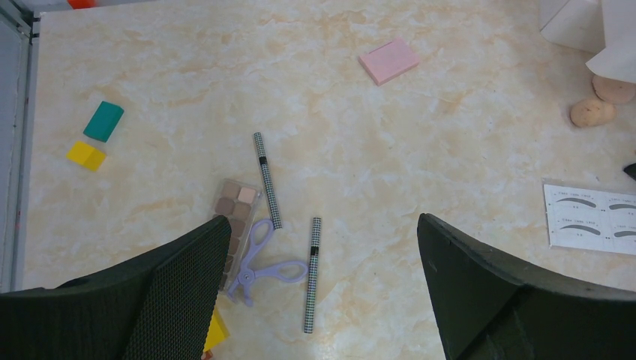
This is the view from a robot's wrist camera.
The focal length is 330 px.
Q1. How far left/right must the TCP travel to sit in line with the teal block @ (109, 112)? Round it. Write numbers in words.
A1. left twenty-eight centimetres

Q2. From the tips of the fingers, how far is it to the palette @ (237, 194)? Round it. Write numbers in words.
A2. twenty-seven centimetres

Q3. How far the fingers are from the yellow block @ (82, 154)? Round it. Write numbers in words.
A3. thirty-seven centimetres

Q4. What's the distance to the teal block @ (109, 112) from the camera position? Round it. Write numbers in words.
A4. forty-two centimetres

